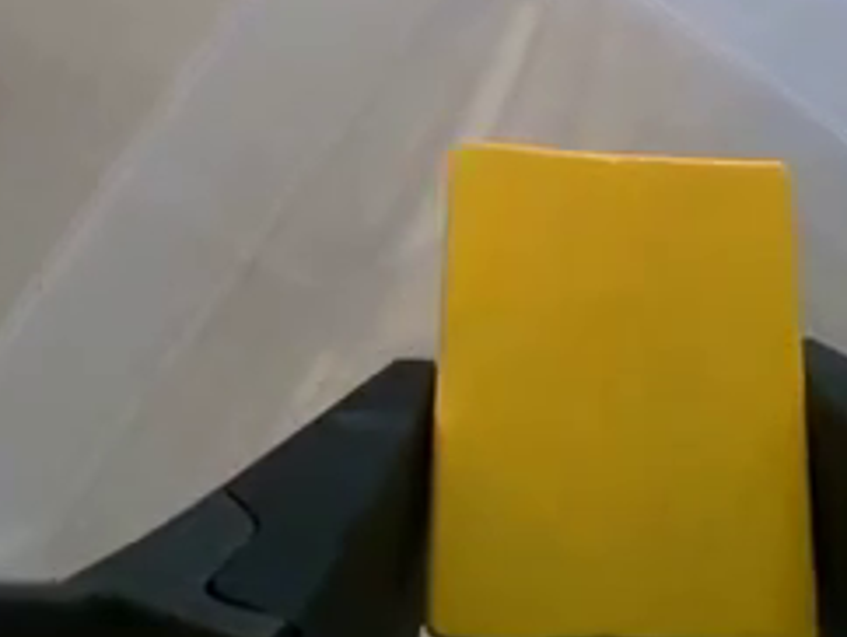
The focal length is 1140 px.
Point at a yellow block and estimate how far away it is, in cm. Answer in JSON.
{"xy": [624, 530], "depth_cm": 8.7}
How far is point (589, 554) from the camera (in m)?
0.087
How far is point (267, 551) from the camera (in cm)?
6.4
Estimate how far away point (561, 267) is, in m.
0.093
